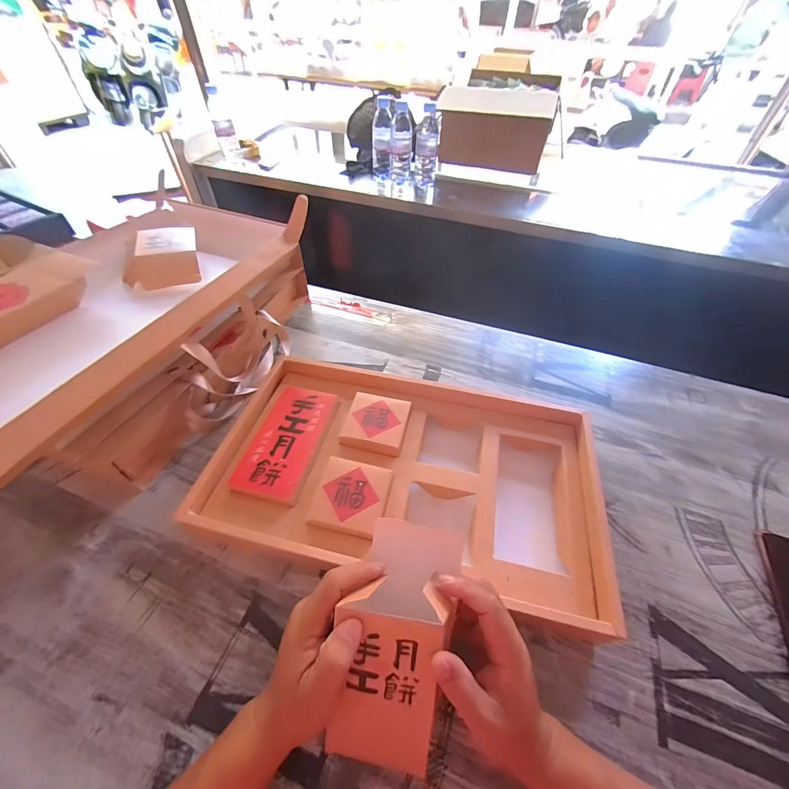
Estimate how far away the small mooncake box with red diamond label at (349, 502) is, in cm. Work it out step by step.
Opposite edges: (316, 488), (385, 506)
True size ≈ 8.7 cm
Apparent size = √((385 − 316)² + (506 − 488)²) = 71 px
Focal length ≈ 350 px
Depth = focal length × true size / apparent size = 350 × 8.7 / 71 = 42.9 cm
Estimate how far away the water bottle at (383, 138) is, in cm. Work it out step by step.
Opposite edges: (382, 96), (381, 180)
True size ≈ 23.2 cm
Apparent size = √((382 − 381)² + (180 − 96)²) = 84 px
Depth = focal length × true size / apparent size = 350 × 23.2 / 84 = 96.7 cm
